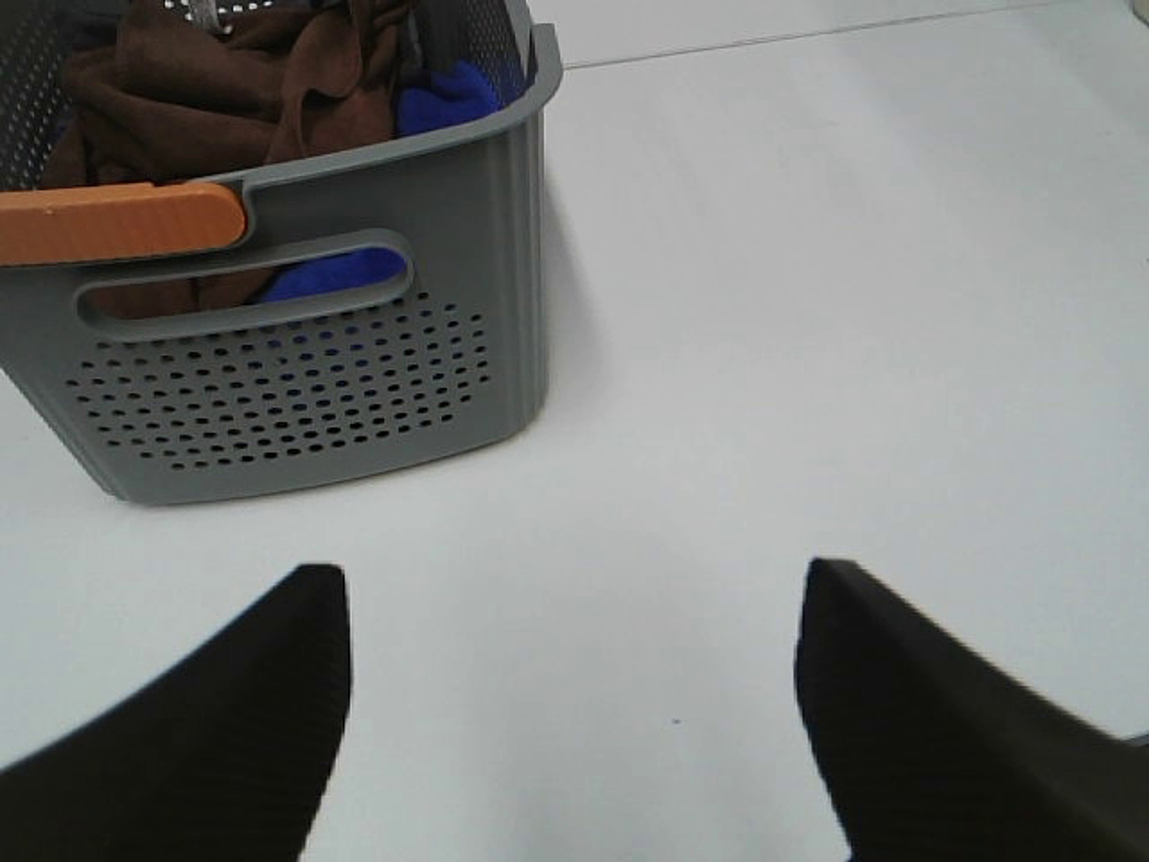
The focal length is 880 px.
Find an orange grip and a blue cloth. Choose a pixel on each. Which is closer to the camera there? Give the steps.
Orange grip: pixel (117, 225), depth ~ 28.9 cm
Blue cloth: pixel (451, 97), depth ~ 57.7 cm
Comparison: 28.9 < 57.7
Answer: orange grip
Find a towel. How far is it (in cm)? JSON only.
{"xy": [198, 90], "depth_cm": 44.7}
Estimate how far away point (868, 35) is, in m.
0.734
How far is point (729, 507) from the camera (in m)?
0.431
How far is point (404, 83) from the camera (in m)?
0.564
